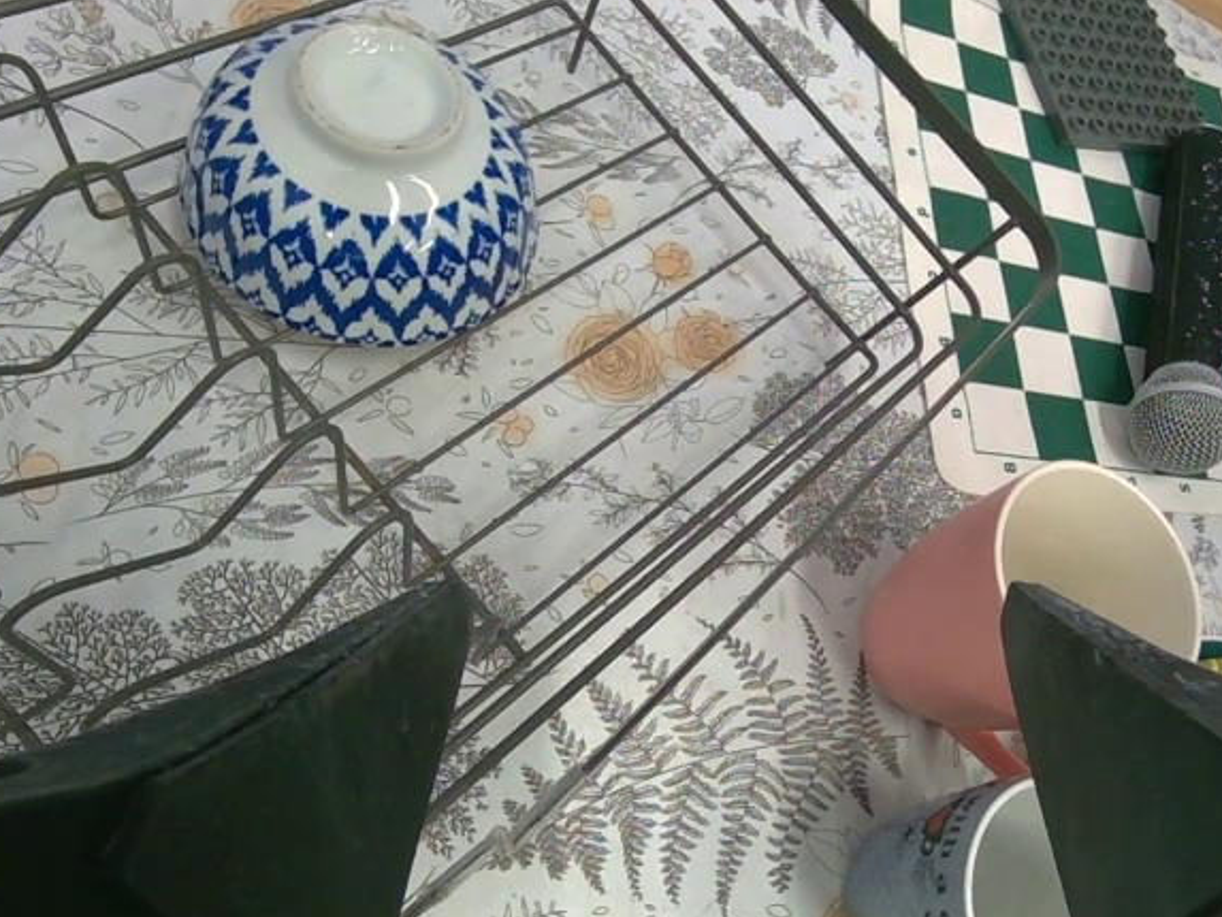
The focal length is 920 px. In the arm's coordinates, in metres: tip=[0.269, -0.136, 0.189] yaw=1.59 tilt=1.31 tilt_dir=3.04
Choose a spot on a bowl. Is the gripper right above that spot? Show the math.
Bowl: pixel (357, 188)
Where the gripper would land: (523, 743)
Gap right in the image ≈ -0.075 m
Gap up in the image ≈ 0.145 m
Image right, in the arm's axes = (cos(yaw), sin(yaw)) = (cos(1.59), sin(1.59)) = (-0.019, 1.000)
Image up, in the arm's axes = (-sin(yaw), cos(yaw)) = (-1.000, -0.019)
Move = gap right * image right + gap up * image up = -0.075 * (-0.019, 1.000) + 0.145 * (-1.000, -0.019) = (-0.144, -0.078) m
Goal = tip + move = (0.269, -0.136) + (-0.144, -0.078) = (0.125, -0.214) m
Distance to move = sqrt((-0.144)^2 + (-0.078)^2) = 0.164 m
Lined up (within 0.02 m)? 0.164 >= 0.02, so no
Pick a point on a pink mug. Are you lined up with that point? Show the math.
Pink mug: pixel (1067, 532)
Where the gripper would land: (523, 743)
Gap right in the image ≈ 0.167 m
Gap up in the image ≈ 0.070 m
Image right, in the arm's axes = (cos(yaw), sin(yaw)) = (cos(1.59), sin(1.59)) = (-0.019, 1.000)
Image up, in the arm's axes = (-sin(yaw), cos(yaw)) = (-1.000, -0.019)
Move = gap right * image right + gap up * image up = 0.167 * (-0.019, 1.000) + 0.070 * (-1.000, -0.019) = (-0.073, 0.166) m
Goal = tip + move = (0.269, -0.136) + (-0.073, 0.166) = (0.196, 0.030) m
Distance to move = sqrt((-0.073)^2 + 0.166^2) = 0.181 m
Lined up (within 0.02 m)? 0.181 >= 0.02, so no
